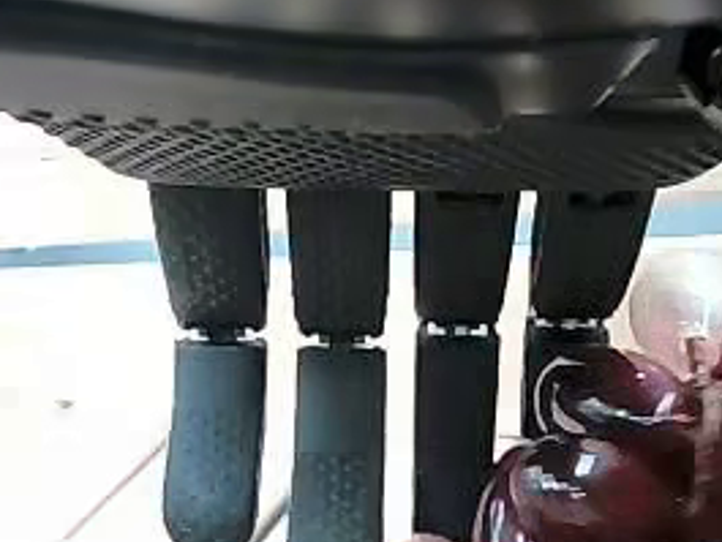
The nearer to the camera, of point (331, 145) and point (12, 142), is point (331, 145).
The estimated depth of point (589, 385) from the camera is 12.7 cm.
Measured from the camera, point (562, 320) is 13.7 cm away.
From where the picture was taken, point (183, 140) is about 8.0 cm away.
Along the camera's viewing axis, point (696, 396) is 11.7 cm out.
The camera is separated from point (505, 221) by 12.6 cm.
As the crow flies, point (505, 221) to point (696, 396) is 3.8 cm.
